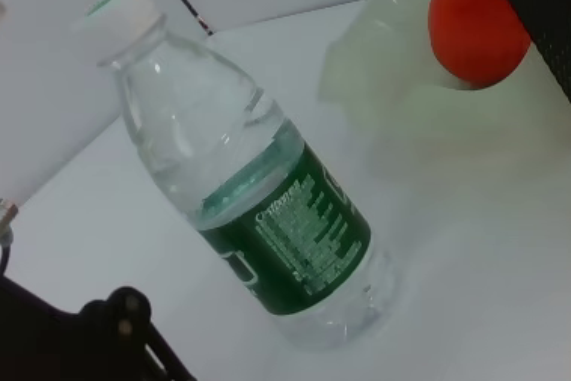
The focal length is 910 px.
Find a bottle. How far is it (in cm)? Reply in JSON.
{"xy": [261, 196], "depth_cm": 36.7}
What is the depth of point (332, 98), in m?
0.501
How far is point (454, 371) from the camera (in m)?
0.349
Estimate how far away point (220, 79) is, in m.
0.367
